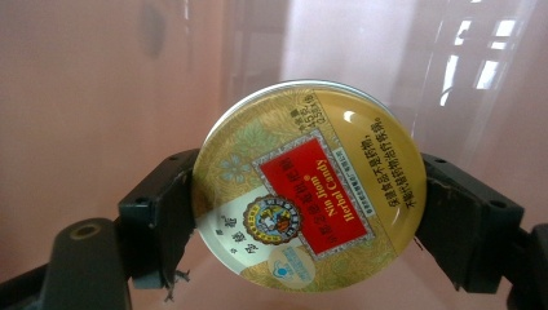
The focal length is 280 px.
camera range to the round candy tin near 308,187 - 7.9cm
depth reading for the point at 392,109 - 15.3cm
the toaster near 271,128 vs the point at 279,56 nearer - can't see any toaster
viewer distance to the point at 238,260 - 8.7cm
